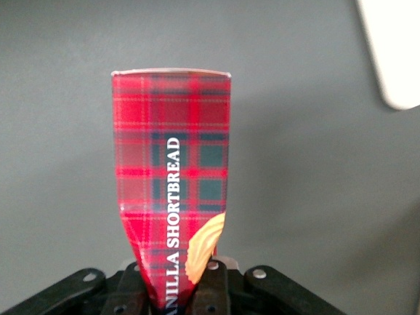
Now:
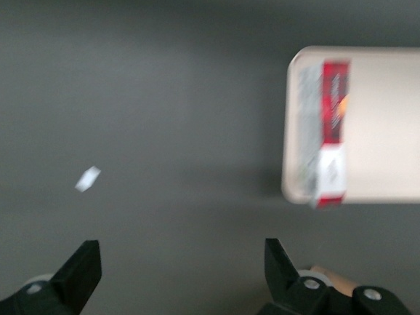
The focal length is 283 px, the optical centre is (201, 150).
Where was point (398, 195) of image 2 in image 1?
out of view
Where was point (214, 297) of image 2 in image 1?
[350, 252]
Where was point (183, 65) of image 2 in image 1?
[215, 1]
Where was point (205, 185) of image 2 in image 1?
[295, 133]
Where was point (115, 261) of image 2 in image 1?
[228, 256]
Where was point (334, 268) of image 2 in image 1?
out of view
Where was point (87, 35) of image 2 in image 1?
[90, 18]
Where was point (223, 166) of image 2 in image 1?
[308, 103]
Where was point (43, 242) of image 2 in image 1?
hidden
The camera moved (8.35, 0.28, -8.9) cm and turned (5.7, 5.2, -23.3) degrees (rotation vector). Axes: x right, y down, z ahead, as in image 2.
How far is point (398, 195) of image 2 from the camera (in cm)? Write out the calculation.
In image 1: out of view, so can't triangulate
Depth by eye ≈ 52.7 cm
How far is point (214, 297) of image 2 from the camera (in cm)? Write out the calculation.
In image 1: (350, 252)
Lens distortion: small
Without the rotation = (350, 252) rotated by (-5.7, -5.2, 23.3) degrees = (268, 327)
Disparity in x = 268 - 214 = 54 px
Pixels from centre = 268 - 201 = 67 px
Depth = (focal length · move right - pixels from centre · move ahead) / disparity = (283 · 8.35 - 67 · (-8.9)) / 54 = (2363.05 - (-596.3)) / 54 = 2959.35 / 54 = 54.8 cm
